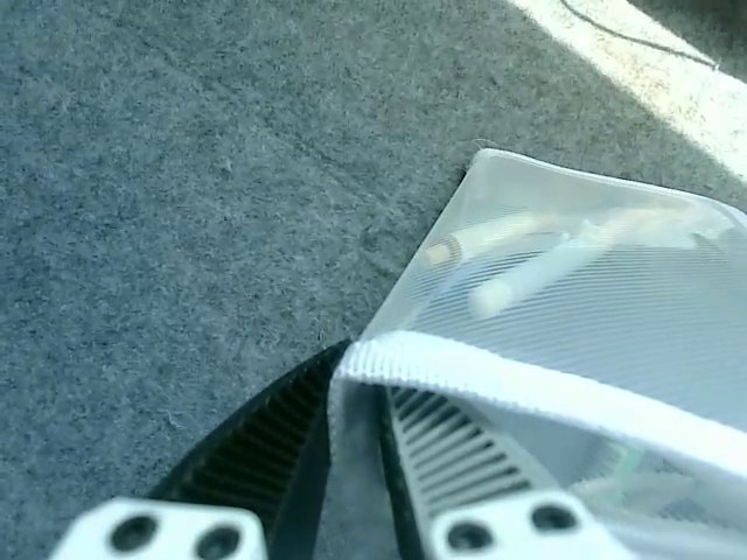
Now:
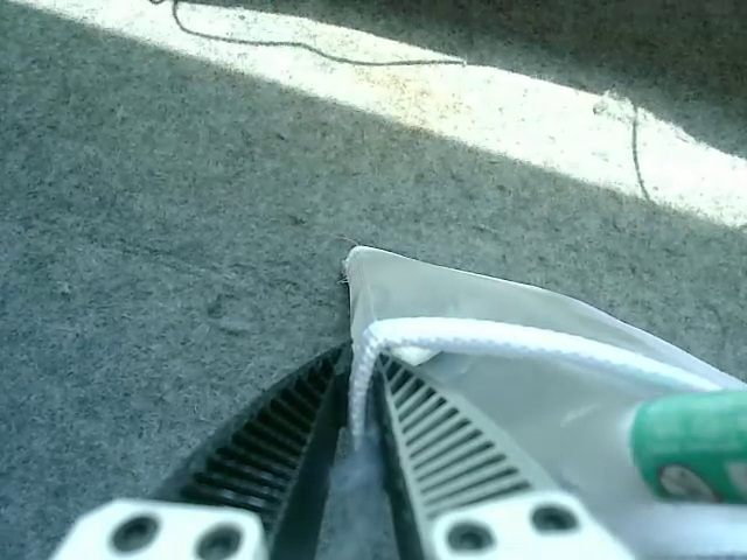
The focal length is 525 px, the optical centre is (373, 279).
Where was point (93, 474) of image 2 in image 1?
[202, 364]
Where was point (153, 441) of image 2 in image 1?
[269, 353]
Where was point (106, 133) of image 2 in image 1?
[314, 14]
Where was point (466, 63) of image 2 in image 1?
[717, 68]
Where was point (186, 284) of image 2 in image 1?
[348, 204]
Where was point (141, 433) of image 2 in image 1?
[260, 340]
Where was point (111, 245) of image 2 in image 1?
[285, 137]
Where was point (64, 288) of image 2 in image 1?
[226, 165]
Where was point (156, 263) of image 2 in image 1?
[325, 171]
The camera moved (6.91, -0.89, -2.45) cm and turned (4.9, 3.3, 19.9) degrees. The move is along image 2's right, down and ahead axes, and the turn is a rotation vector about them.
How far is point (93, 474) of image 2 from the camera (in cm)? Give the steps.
Match in image 1: (202, 364)
Lens distortion: small
With the camera's turn undone = (202, 364) rotated by (-4.9, -3.3, -19.9) degrees = (213, 473)
Shift in x = 213 - 93 = 120 px
Pixels from centre = 213 - 373 = -160 px
Depth = (focal length * move right - pixels from centre * move ahead) / shift = (525 * 6.91 - (-160) * (-2.45)) / 120 = (3627.75 - 392) / 120 = 3235.75 / 120 = 27.0 cm
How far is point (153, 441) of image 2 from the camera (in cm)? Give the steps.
Match in image 1: (269, 353)
Lens distortion: small
With the camera's turn undone = (269, 353) rotated by (-4.9, -3.3, -19.9) degrees = (276, 437)
Shift in x = 276 - 153 = 123 px
Pixels from centre = 276 - 373 = -97 px
Depth = (focal length * move right - pixels from centre * move ahead) / shift = (525 * 6.91 - (-97) * (-2.45)) / 123 = (3627.75 - 237.65) / 123 = 3390.1 / 123 = 27.6 cm
